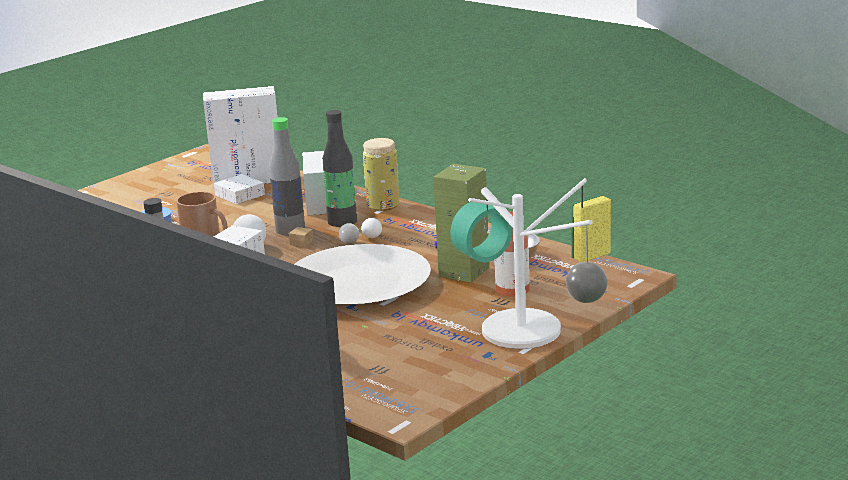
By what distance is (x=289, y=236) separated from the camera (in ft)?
8.916

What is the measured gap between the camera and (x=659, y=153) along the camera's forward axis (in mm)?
5587

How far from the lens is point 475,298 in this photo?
2.458m

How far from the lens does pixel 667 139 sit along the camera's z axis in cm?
573.7

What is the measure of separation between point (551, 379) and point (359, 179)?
180.2cm

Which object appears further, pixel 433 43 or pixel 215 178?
pixel 433 43

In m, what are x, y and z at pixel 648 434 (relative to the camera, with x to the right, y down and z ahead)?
(0.582, 0.504, 3.621)

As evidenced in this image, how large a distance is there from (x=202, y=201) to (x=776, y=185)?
9.906 ft

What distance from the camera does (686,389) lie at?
3826 millimetres

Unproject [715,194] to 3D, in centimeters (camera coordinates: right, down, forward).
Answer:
(107.4, -16.8, 514.6)

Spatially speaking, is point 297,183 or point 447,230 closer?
point 447,230

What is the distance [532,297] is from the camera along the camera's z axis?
245.0cm

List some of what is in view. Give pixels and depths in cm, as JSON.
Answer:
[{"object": "sponge", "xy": [596, 230], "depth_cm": 235.4}]

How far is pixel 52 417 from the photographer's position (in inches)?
95.50

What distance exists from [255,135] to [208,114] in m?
0.110

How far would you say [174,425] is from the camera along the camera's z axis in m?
2.159

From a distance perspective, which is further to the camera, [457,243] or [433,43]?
[433,43]

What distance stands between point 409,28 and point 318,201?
4.917 meters
